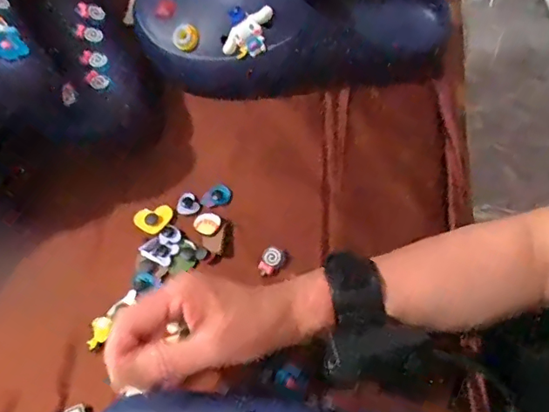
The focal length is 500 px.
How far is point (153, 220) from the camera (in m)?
0.44
